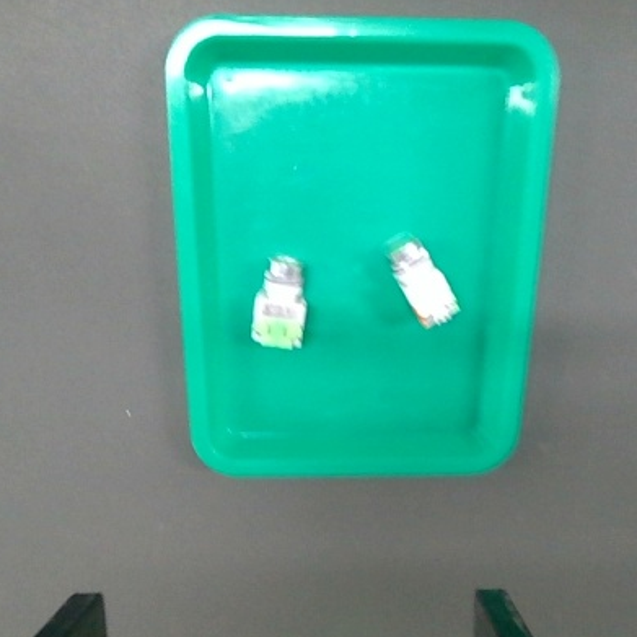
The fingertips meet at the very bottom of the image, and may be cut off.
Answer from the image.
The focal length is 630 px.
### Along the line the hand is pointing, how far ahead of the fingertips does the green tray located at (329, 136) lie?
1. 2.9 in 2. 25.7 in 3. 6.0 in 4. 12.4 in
4.

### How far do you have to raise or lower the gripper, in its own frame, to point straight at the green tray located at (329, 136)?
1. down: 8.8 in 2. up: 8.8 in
2.

